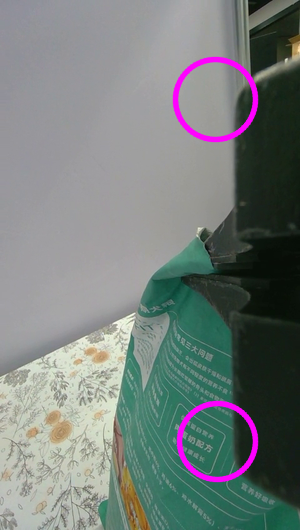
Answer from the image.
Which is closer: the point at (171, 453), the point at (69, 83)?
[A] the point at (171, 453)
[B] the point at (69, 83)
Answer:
A
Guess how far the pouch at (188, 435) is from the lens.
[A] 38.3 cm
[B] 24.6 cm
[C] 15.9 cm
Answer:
C
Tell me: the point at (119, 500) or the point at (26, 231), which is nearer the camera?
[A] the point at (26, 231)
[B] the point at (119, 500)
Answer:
B
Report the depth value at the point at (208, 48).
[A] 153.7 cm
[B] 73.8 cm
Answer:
B
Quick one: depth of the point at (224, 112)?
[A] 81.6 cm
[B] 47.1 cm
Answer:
A
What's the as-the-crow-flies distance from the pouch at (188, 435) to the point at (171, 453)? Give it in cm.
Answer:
2.1 cm.
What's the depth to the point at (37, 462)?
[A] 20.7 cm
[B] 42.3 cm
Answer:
B
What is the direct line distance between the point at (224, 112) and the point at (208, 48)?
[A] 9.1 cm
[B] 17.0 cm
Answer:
B
